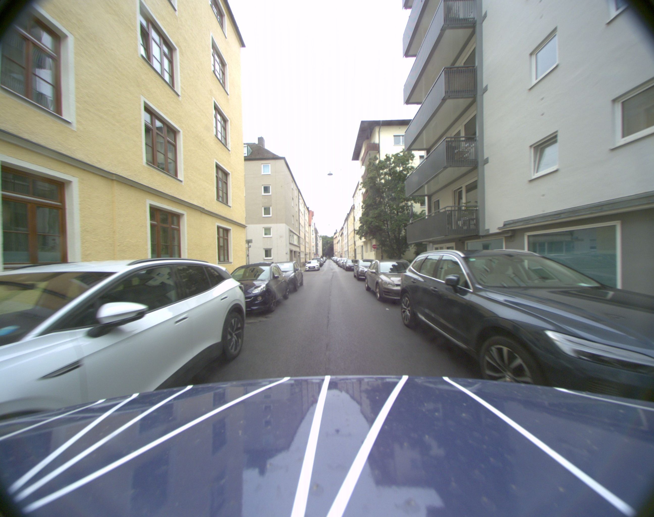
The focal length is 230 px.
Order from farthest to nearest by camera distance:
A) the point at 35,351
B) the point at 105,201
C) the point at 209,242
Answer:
the point at 209,242 > the point at 105,201 > the point at 35,351

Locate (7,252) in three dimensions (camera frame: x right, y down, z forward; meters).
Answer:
(-6.43, -0.18, 4.60)

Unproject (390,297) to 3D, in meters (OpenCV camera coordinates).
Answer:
(2.00, 1.18, 7.40)

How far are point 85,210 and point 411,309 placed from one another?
7.87 m

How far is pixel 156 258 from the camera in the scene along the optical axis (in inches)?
309

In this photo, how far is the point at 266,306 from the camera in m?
6.56

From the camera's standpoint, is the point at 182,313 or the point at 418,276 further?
the point at 418,276

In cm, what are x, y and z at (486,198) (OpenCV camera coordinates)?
(615, -241, 892)

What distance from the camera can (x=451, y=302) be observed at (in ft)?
10.3

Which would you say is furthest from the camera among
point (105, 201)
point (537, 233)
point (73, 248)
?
point (537, 233)

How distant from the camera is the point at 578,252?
5917 mm

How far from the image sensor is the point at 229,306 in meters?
3.64

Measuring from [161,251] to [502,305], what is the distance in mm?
9751

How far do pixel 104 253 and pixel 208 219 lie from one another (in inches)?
211

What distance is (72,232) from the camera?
206 inches

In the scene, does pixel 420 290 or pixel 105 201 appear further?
pixel 105 201

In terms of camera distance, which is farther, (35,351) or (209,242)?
(209,242)

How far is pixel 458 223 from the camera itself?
37.3 feet

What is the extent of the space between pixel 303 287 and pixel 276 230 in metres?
17.8

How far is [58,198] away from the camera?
16.8 feet

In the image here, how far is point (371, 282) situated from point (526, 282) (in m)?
5.44

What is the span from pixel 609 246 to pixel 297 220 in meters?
37.2

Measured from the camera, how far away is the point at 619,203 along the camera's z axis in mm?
4833
